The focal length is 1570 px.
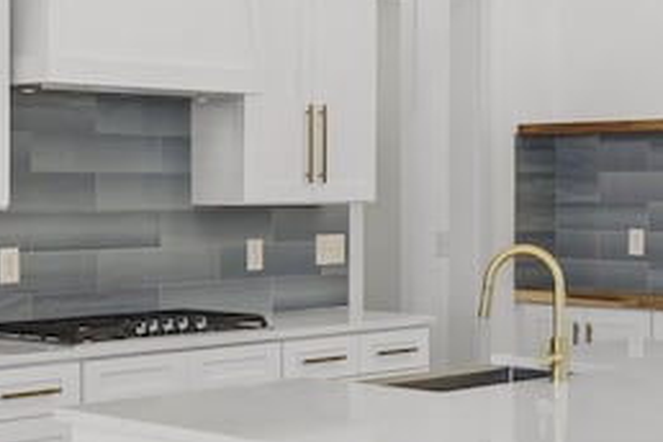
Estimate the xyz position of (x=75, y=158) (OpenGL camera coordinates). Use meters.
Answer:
(-0.89, 0.22, -5.50)

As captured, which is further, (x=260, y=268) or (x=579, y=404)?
(x=260, y=268)

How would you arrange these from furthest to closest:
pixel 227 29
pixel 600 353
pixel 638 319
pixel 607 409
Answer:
pixel 638 319 → pixel 227 29 → pixel 600 353 → pixel 607 409

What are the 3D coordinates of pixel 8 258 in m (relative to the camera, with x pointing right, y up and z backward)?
(-1.08, -0.12, -5.32)

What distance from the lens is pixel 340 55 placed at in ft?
19.7

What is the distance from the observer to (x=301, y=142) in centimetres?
586

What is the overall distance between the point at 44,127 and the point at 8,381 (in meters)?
1.06

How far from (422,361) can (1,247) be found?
1.70 meters

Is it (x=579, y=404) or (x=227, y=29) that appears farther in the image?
(x=227, y=29)

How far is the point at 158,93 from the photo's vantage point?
5565 millimetres

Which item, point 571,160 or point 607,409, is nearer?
point 607,409

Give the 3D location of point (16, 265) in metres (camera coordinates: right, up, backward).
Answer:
(-1.06, -0.15, -5.35)

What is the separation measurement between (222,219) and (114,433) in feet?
8.84

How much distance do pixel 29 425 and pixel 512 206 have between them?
121 inches

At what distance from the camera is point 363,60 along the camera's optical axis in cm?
608

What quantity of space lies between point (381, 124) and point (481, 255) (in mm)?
1053

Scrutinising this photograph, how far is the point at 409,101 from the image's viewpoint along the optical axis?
7.49 metres

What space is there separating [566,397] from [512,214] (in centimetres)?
365

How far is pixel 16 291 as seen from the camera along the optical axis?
537 centimetres

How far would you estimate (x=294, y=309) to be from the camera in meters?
6.33

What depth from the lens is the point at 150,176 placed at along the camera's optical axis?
5745 millimetres

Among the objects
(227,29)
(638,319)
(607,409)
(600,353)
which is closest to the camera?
(607,409)

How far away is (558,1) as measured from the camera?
24.4 ft
